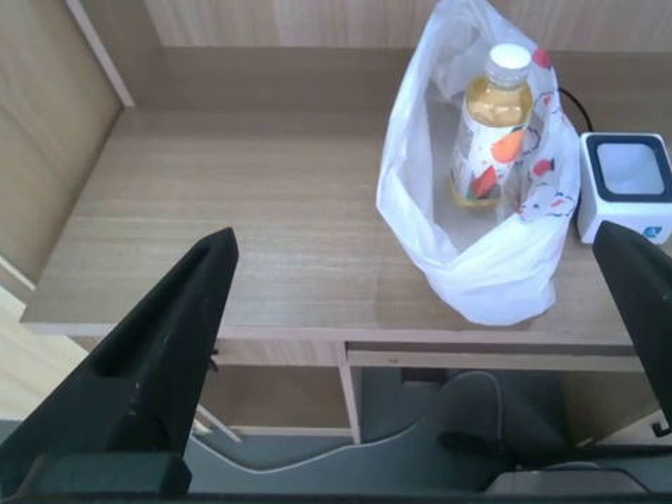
Guess how far the spot at pixel (661, 34) is from the lens. Use a full sentence.
=> Relative to the camera, the spot at pixel (661, 34) sits at a depth of 65.5 cm.
Is the camera more than 100 cm away from the spot at pixel (284, 129)?
=> Nope
What's the depth to the spot at pixel (269, 433)? Use a full sentence.
=> From the viewpoint of this photo, the spot at pixel (269, 433) is 102.9 cm away.
